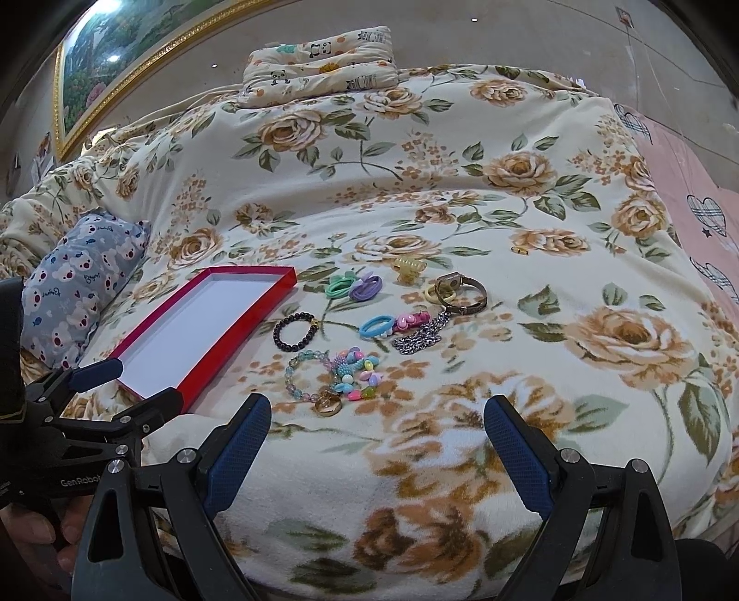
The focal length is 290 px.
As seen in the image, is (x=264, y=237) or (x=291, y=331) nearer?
(x=291, y=331)

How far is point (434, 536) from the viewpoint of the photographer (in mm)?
137

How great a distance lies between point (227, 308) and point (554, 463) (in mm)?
448

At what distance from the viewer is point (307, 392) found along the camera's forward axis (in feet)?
0.83

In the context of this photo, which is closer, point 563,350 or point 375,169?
point 563,350

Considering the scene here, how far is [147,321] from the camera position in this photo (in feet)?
1.19

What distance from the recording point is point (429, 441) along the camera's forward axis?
182mm

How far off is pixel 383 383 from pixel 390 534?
127 millimetres

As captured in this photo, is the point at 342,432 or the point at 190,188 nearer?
the point at 342,432

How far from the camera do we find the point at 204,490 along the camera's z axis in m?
0.06

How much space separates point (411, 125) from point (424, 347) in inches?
23.20

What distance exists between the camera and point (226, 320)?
14.99 inches

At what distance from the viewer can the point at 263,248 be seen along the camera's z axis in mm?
578

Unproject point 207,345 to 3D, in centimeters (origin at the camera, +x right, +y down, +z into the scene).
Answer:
(-22.8, 3.8, 33.8)

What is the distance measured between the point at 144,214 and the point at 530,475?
1.07 metres

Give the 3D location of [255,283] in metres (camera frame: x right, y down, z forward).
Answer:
(-0.206, -0.058, 0.459)

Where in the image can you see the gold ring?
(328, 407)

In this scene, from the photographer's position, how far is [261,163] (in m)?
0.61
